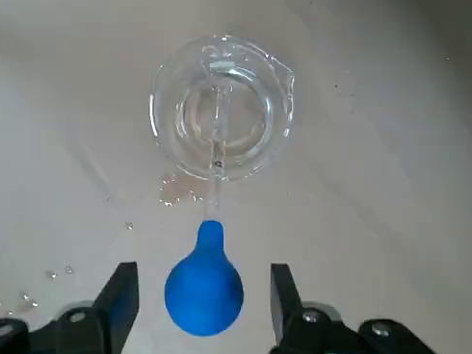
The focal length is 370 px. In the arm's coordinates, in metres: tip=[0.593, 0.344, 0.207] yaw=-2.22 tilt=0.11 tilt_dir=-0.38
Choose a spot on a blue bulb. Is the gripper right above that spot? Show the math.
Blue bulb: pixel (204, 294)
Spot straight below the gripper: (206, 277)
Error right in the image ≈ 0.000 m
Error up in the image ≈ -0.004 m
Image right, in the arm's axes = (cos(yaw), sin(yaw)) = (cos(-2.22), sin(-2.22)) = (-0.605, -0.797)
Image up, in the arm's axes = (-sin(yaw), cos(yaw)) = (0.797, -0.605)
Move = error right × image right + error up × image up = 0.000 × (-0.605, -0.797) + (-0.004) × (0.797, -0.605) = (-0.003, 0.002) m
Goal = tip + move = (0.593, 0.344) + (-0.003, 0.002) = (0.590, 0.346) m
Distance to move = √((-0.003)² + 0.002²) = 0.004 m
Lined up (within 0.02 m)? 0.004 < 0.02, so yes
